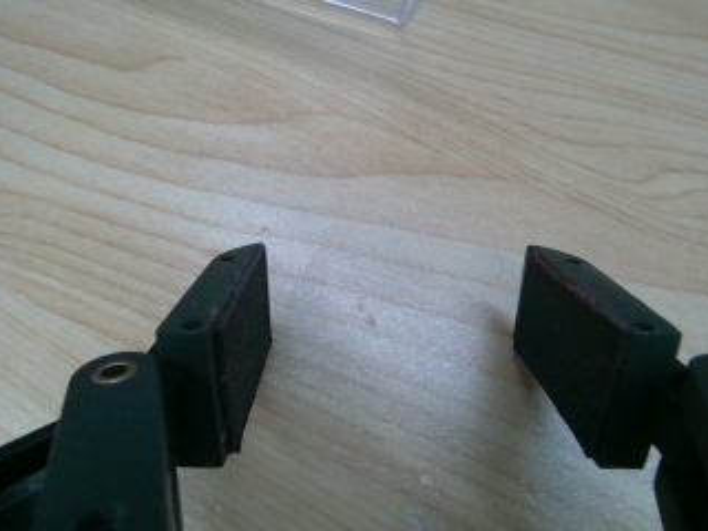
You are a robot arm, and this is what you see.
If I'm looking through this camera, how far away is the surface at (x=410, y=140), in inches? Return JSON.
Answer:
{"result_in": 5.4}
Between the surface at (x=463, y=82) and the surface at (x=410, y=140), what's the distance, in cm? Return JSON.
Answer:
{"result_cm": 3.0}
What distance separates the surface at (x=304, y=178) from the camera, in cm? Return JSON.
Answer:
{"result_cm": 13.1}
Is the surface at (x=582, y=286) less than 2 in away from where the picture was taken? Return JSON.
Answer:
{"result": false}
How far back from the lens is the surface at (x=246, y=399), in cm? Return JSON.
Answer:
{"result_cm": 7.9}
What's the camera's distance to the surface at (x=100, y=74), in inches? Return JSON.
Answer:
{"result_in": 5.9}
